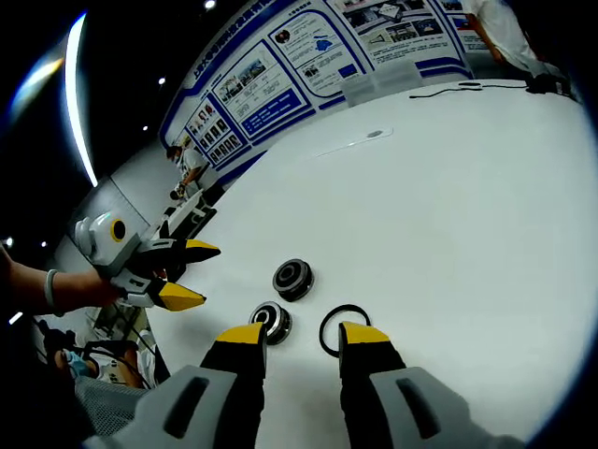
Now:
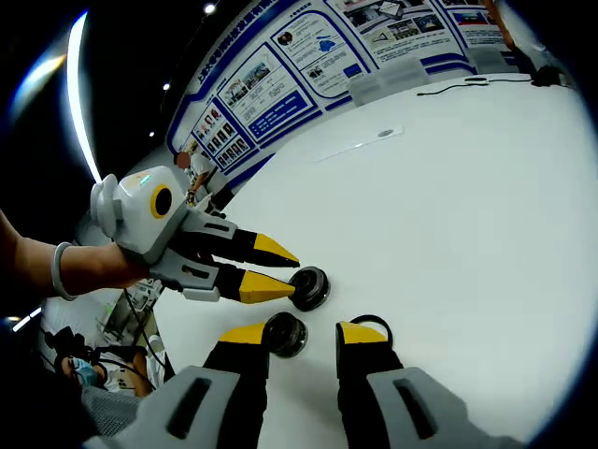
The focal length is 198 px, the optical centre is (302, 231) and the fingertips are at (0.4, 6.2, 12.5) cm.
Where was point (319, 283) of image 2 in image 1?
[303, 274]
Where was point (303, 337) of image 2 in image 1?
[287, 325]
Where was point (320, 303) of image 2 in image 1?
[304, 293]
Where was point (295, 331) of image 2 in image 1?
[279, 320]
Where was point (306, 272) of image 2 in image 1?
[291, 264]
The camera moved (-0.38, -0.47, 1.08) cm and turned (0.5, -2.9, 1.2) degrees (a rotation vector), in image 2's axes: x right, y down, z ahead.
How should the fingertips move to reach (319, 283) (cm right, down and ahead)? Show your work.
In image 1: (303, 274)
Lens distortion: small
With the camera's turn undone = (303, 274) rotated by (-0.5, 2.9, -1.2) degrees = (314, 276)
Parallax in y = 276 - 283 = -7 px, too small to triangulate
Estimated depth ≈ 17.9 cm
Right of the camera = (x - centre x) · depth / focal length = (319 - 302) · 17.9 / 198 = 1.5 cm
Down from the camera = (y - centre y) · depth / focal length = (283 - 231) · 17.9 / 198 = 4.7 cm
Offset = (right, down, depth) - fingertips = (1.5, 4.7, 17.9) - (0.4, 6.2, 12.5) = (1.1, -1.5, 5.4) cm
Between the fingers? no
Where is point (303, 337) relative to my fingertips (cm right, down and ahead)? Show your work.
In image 1: (287, 325)
Lens distortion: too large to triangulate
Estimated depth ≈ 15.6 cm
Right of the camera ≈ 0.1 cm
Down from the camera ≈ 9.2 cm
Offset = (right, down, depth) - fingertips = (0.1, 9.2, 15.6) - (0.4, 6.2, 12.5) = (-0.3, 3.0, 3.1) cm
Between the fingers? no
